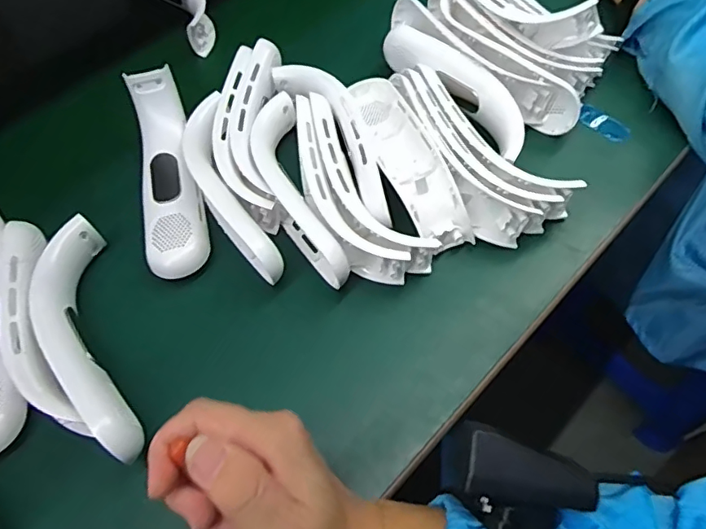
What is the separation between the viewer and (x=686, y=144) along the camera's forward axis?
0.487 metres

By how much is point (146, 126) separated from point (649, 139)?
0.476 meters

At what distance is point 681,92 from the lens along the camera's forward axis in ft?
1.574

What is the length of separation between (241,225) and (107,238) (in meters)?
0.141

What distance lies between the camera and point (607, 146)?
1.604ft

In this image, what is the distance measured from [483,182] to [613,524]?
0.834 ft

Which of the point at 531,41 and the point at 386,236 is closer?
the point at 386,236

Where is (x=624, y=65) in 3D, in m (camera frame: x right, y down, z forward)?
(0.285, -0.209, 0.549)

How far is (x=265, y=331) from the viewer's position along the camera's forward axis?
1.370 feet

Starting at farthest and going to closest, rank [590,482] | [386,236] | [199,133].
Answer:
[199,133], [386,236], [590,482]

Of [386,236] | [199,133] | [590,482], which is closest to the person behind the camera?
[590,482]

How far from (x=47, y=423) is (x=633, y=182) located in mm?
507

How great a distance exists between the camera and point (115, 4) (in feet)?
3.569

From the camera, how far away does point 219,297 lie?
0.431 meters

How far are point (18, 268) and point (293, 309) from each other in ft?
0.684

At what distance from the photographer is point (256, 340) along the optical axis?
1.363 ft

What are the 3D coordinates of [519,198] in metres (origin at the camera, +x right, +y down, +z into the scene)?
(0.134, -0.053, 0.421)

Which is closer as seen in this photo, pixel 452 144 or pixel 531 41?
pixel 452 144

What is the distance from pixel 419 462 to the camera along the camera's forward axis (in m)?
0.362

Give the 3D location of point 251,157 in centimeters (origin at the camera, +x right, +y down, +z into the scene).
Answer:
(-8.7, -9.2, 45.3)

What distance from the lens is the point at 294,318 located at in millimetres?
421

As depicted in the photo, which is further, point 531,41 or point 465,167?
point 531,41

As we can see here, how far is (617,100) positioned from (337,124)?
0.941 feet
